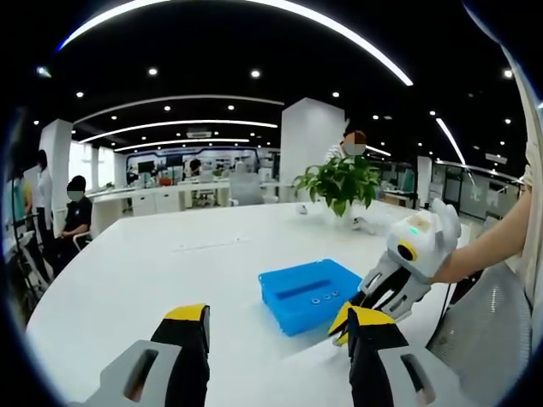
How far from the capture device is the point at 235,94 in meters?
3.27

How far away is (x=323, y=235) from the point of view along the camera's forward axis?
2.183 feet

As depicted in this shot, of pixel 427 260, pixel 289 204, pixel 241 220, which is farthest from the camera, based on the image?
pixel 289 204

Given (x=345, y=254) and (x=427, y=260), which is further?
(x=345, y=254)

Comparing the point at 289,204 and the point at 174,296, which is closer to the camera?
the point at 174,296

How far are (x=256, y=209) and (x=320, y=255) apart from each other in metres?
0.66

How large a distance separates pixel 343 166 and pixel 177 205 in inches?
92.43

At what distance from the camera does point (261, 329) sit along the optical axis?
233 millimetres

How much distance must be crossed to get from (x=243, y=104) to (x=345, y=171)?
13.512 feet

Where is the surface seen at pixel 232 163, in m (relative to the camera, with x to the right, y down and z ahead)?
(-1.152, -1.199, 5.190)

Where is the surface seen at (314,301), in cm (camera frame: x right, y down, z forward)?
(8.0, 18.2, 29.7)

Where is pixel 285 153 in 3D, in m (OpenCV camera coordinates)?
(0.287, -1.045, 3.694)

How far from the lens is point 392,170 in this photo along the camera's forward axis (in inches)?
173.84

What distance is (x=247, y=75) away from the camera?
2590 millimetres

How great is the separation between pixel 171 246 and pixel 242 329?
420 mm

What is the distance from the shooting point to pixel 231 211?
104.4cm

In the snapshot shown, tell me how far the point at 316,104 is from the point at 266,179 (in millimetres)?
1793

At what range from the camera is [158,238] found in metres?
0.58

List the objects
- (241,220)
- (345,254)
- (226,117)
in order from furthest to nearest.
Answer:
(226,117), (241,220), (345,254)

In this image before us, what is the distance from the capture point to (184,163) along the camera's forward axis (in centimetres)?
492.8

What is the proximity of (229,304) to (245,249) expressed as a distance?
24.9cm

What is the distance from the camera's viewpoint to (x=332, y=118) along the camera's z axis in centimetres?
313.5
